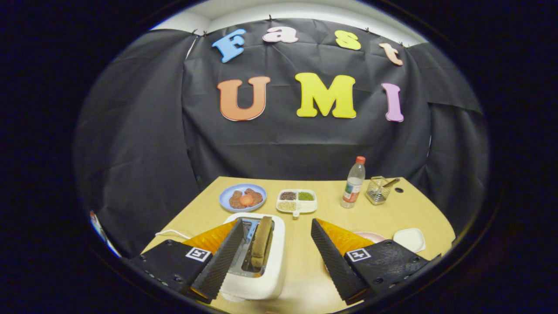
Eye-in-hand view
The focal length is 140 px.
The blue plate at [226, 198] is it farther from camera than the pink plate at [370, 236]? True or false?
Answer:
true
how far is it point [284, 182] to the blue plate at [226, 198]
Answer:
about 308 millimeters
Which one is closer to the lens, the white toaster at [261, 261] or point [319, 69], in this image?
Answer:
the white toaster at [261, 261]
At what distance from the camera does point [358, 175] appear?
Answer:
about 435 millimeters
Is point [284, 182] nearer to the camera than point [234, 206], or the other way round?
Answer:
point [234, 206]
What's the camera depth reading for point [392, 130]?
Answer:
about 701 millimeters
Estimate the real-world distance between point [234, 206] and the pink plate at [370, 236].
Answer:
about 486 millimeters
